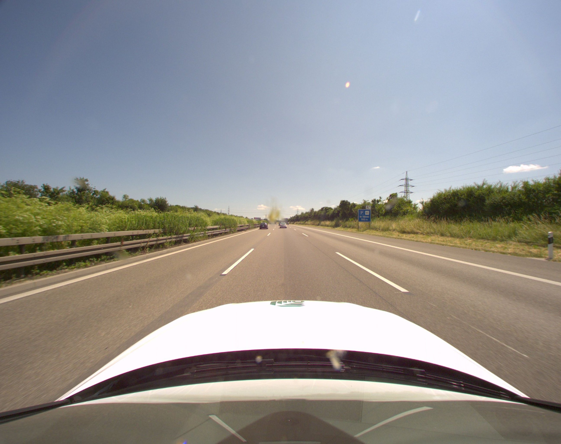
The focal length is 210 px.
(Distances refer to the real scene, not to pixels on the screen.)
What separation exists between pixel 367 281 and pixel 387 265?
234 cm

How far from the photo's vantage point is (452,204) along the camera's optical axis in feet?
65.9

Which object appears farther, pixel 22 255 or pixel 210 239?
pixel 210 239

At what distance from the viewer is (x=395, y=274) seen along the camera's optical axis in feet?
19.9

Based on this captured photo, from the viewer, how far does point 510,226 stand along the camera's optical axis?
13.1 metres

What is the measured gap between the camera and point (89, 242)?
7755mm

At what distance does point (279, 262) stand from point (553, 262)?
1002 cm

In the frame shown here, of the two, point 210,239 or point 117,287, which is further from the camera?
point 210,239

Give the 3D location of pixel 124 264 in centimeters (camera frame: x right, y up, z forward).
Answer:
(-603, -163, 791)

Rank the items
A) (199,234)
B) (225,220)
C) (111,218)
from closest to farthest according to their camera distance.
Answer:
(111,218)
(199,234)
(225,220)

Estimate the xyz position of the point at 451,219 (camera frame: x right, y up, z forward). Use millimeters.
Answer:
(15640, 131, 19683)

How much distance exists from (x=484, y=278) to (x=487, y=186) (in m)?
17.3

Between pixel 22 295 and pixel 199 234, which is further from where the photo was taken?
pixel 199 234

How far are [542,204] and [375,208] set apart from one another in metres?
25.5

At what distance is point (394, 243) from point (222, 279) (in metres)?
13.0

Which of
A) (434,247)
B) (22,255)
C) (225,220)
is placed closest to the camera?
(22,255)

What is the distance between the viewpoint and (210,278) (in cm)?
587

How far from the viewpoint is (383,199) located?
37999 mm

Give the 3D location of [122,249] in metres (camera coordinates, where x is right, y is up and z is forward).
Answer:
(-6.39, -1.12, 8.27)

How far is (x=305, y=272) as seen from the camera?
20.7 ft

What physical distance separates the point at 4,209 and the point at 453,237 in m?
23.6

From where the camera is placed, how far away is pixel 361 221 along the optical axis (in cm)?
3324

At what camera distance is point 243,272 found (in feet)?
21.3
